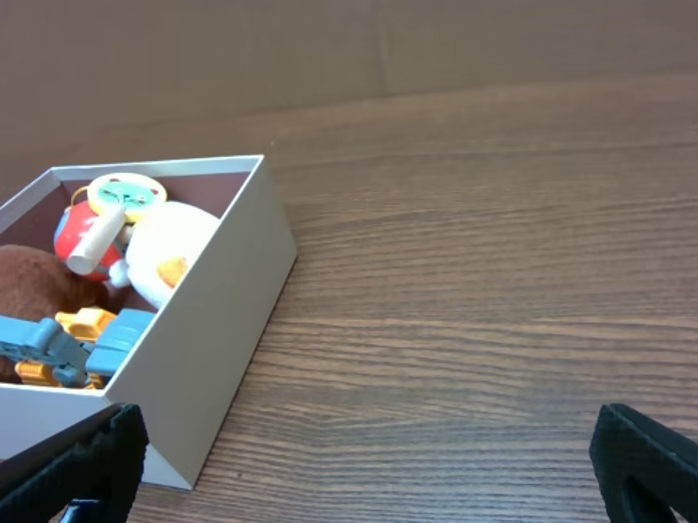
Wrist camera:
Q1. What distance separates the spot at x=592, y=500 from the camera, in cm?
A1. That's 21.1 cm.

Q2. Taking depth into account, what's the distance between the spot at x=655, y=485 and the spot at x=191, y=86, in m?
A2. Roughly 0.676 m.

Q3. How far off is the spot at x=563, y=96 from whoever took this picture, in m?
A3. Approximately 0.509 m.

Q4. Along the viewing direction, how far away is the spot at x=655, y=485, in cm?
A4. Approximately 7.3 cm.

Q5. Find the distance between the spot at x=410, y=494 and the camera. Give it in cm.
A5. Looks like 22.9 cm.

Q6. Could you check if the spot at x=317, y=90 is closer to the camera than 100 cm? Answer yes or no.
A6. yes

